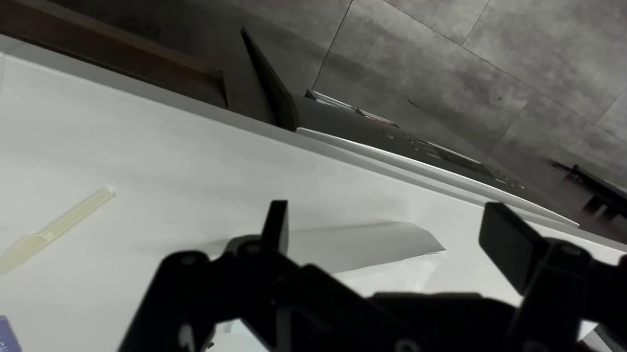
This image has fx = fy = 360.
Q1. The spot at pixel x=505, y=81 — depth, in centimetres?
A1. Close to 140.7 centimetres.

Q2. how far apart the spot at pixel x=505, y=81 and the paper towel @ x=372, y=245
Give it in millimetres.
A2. Straight line: 1277 millimetres.

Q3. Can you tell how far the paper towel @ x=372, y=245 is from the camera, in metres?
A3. 0.423 metres, roughly.

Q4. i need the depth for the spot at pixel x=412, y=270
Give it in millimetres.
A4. Roughly 526 millimetres from the viewpoint.

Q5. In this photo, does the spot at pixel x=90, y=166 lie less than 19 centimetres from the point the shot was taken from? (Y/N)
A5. N

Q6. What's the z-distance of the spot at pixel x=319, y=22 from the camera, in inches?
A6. Depth: 45.0 inches.

